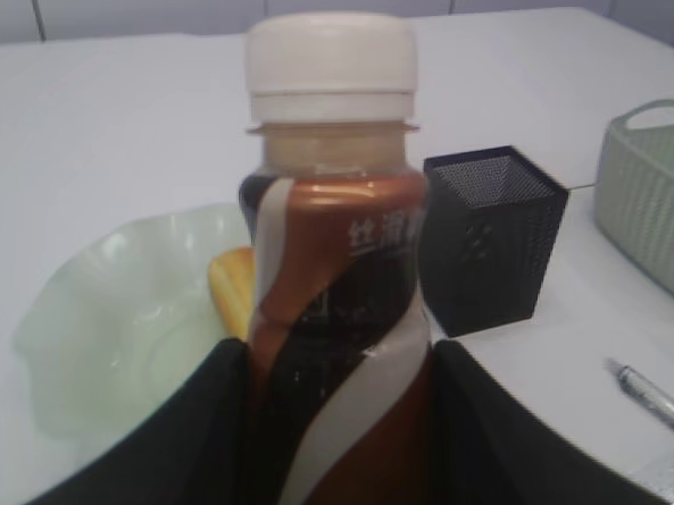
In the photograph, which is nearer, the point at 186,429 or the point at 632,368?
the point at 186,429

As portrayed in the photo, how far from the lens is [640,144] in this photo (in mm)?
513

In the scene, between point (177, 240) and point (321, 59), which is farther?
point (177, 240)

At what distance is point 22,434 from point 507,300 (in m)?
0.326

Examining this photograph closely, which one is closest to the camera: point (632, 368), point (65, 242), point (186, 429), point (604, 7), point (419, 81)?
point (186, 429)

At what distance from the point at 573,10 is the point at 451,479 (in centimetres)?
120.3

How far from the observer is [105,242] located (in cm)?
39.9

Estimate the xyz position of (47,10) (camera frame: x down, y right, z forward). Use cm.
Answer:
(-36.5, -43.7, 83.2)

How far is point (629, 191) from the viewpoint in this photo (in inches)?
18.03

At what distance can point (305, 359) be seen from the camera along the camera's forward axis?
9.4cm

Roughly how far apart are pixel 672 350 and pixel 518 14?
0.854m

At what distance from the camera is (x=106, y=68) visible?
32.08 inches

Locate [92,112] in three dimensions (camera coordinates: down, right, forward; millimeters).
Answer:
(-175, -305, 693)

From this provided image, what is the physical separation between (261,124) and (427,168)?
1.029 ft

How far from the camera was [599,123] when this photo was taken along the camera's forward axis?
699 millimetres

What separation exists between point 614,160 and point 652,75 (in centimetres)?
46.9

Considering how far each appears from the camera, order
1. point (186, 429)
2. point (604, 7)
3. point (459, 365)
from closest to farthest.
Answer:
point (186, 429) < point (459, 365) < point (604, 7)

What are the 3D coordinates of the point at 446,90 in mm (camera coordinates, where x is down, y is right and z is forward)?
(-226, 152, 774)

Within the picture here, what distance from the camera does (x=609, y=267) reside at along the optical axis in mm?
475

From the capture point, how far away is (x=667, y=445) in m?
0.341

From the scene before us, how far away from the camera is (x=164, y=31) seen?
0.893 metres

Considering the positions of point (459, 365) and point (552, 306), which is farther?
point (552, 306)

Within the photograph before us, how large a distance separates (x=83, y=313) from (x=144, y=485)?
330mm
